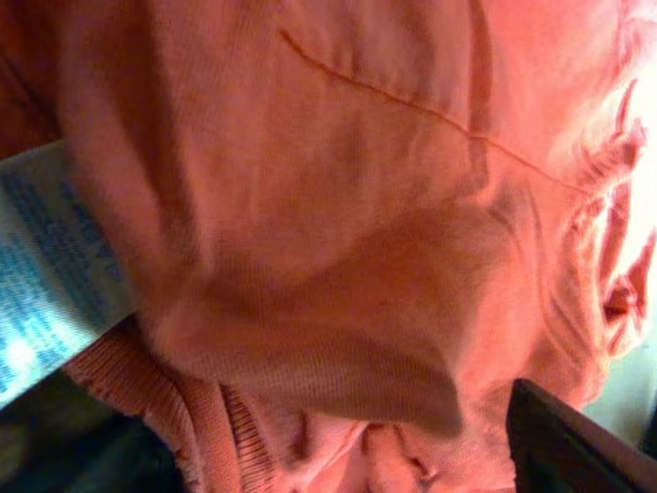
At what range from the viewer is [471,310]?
107mm

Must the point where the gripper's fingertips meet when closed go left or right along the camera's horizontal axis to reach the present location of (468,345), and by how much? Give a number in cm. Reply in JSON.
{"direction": "right", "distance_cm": 3.0}

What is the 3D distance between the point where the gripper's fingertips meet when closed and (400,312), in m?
0.02

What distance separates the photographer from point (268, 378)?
0.08 metres

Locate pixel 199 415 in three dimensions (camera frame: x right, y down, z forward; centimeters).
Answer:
(-2.7, 3.5, 9.3)

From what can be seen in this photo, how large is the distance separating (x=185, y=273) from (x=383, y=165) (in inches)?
2.17

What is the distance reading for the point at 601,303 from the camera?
282 mm

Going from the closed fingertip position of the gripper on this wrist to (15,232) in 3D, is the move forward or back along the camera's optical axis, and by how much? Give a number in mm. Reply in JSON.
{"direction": "back", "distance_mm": 21}

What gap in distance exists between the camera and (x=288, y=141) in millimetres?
94

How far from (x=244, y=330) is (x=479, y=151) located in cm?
9.3

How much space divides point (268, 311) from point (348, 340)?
17 millimetres

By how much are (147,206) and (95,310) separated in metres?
0.02

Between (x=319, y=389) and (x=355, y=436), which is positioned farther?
(x=355, y=436)

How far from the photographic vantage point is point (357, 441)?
0.13 m

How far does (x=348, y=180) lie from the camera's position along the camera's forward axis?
10.5 centimetres

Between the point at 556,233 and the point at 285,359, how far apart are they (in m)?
0.13

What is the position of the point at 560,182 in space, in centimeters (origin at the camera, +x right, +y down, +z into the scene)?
(9.7, -2.7, 18.0)

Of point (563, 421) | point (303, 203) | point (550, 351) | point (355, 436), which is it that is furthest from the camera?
point (550, 351)

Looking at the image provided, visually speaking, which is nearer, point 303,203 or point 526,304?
point 303,203

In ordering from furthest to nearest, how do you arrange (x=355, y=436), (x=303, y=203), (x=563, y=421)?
(x=355, y=436) → (x=303, y=203) → (x=563, y=421)

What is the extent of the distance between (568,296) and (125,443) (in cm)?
15.5

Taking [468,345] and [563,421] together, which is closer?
[563,421]

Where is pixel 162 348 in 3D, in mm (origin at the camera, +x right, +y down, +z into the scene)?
(-29, 18, 79)

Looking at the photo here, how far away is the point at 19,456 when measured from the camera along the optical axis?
0.263 ft

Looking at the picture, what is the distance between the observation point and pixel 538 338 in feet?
0.48

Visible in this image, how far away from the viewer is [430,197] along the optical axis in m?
0.12

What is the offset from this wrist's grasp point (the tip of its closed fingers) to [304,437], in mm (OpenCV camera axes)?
(-9, 12, 12)
